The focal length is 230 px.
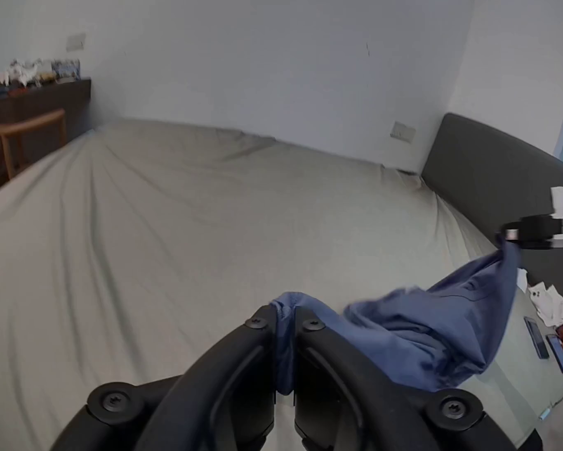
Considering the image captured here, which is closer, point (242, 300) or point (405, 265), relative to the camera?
point (242, 300)

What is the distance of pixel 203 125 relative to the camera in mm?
1202

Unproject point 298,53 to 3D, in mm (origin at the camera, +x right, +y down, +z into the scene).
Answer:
(82, -895, 1003)

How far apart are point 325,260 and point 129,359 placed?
0.432 metres

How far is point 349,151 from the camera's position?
1347 millimetres

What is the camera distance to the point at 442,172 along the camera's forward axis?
1199 millimetres

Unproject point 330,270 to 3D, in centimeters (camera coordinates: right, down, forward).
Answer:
(10.6, 10.0, 50.5)

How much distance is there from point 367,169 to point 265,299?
106.8 cm

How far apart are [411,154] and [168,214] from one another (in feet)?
4.885

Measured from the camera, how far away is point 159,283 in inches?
14.79

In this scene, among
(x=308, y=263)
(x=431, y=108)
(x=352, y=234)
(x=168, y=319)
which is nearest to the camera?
(x=168, y=319)

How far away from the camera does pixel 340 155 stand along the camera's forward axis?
132.5 centimetres

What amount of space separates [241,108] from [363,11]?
0.894 meters

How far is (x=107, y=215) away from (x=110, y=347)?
0.337m

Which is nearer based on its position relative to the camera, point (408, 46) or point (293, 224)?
point (293, 224)

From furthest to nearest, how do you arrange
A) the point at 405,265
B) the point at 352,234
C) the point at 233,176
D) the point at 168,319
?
the point at 233,176 → the point at 352,234 → the point at 405,265 → the point at 168,319

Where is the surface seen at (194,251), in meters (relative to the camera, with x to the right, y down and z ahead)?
(-0.178, 0.055, 0.459)

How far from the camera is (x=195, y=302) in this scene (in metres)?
0.367

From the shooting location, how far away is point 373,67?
1049mm

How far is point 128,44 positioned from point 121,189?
3.402ft

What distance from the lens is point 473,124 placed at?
93.2 cm

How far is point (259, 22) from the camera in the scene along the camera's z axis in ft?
2.935
